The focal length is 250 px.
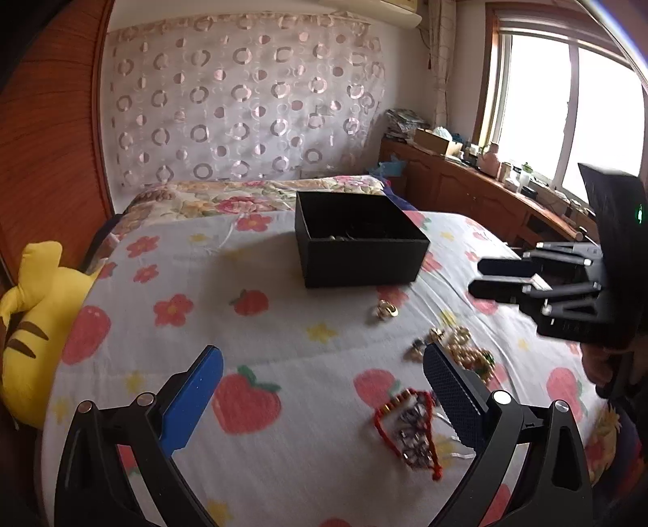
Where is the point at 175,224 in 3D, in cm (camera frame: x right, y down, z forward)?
(-22.9, -7.9, 33.3)

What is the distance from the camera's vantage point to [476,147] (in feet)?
4.836

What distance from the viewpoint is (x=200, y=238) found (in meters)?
0.309

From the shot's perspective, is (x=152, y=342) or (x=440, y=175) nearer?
(x=152, y=342)

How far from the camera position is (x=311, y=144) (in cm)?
189.7

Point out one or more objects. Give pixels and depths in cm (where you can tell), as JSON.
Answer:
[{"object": "black box", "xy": [361, 239]}, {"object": "flowered bedspread", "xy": [259, 324], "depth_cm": 20.8}]

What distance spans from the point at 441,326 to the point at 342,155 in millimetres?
2109

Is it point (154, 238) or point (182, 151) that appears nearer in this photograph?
point (154, 238)

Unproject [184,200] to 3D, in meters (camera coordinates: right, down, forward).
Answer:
(-0.640, -0.345, 0.977)

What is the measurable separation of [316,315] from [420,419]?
0.127m

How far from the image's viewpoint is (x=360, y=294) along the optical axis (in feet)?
0.827

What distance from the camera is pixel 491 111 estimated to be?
1.340m

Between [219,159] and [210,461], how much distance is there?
206.4 cm

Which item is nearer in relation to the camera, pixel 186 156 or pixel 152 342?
pixel 152 342

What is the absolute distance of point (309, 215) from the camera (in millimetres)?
322

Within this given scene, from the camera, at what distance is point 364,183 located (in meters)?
1.347

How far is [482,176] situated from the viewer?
1253 millimetres

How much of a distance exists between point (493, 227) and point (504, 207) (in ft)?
0.483
